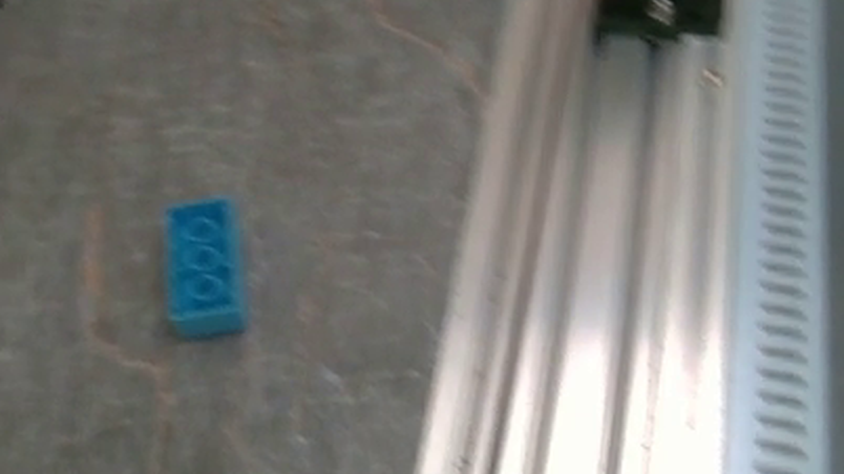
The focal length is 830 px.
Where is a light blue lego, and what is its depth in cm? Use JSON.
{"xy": [204, 265], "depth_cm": 38.8}
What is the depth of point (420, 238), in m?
0.404
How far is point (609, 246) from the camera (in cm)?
39.3
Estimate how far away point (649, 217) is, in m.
0.399
